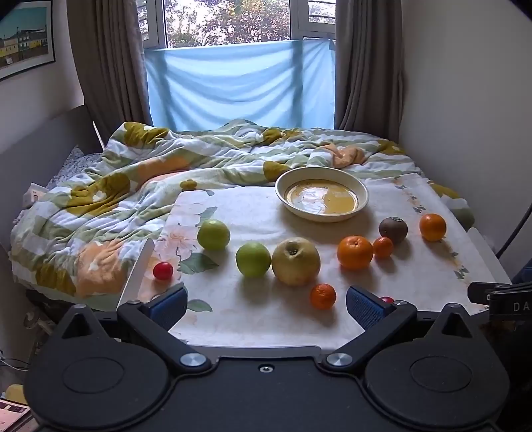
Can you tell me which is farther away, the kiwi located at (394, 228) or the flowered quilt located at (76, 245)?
The flowered quilt
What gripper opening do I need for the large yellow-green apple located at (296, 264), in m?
0.068 metres
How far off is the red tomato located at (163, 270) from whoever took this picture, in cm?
36.1 centimetres
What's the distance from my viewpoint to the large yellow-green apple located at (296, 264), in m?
0.328 metres
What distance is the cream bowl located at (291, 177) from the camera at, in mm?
554 millimetres
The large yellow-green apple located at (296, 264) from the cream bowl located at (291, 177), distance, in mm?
281 millimetres
